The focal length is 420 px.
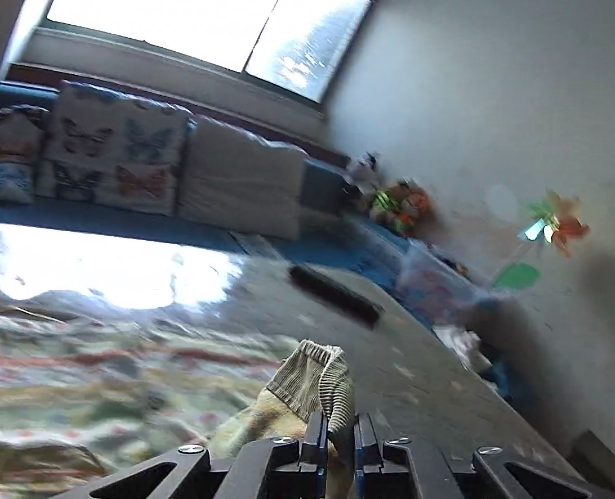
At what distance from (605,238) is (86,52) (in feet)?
8.765

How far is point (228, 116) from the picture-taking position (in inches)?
86.71

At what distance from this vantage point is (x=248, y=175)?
185.9 centimetres

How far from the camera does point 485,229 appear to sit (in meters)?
1.772

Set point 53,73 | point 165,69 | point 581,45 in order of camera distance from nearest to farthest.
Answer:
point 581,45 → point 53,73 → point 165,69

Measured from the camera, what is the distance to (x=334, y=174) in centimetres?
221.7

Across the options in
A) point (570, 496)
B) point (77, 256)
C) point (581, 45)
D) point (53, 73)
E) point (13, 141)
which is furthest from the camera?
point (53, 73)

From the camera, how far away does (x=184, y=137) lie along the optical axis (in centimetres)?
169.2

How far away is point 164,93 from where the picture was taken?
222.4cm

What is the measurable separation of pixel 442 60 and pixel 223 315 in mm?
2191

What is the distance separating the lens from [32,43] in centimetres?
172.9

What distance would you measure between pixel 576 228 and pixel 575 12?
1.152 meters

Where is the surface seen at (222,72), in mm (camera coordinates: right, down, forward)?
(-549, -1143, 2469)

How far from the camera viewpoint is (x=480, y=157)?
1.851 m

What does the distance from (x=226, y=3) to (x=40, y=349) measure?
266.1 cm

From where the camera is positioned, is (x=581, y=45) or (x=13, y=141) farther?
(x=581, y=45)

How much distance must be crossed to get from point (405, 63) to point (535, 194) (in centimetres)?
124.3

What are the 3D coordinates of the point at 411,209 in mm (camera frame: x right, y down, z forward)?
(515, -209, 2055)

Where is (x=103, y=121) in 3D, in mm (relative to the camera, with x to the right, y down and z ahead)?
(-800, -530, 1466)

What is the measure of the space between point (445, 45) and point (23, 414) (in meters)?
2.487

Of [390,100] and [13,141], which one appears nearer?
[13,141]

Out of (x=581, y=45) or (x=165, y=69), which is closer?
(x=581, y=45)

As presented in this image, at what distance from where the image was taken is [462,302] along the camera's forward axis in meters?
1.512
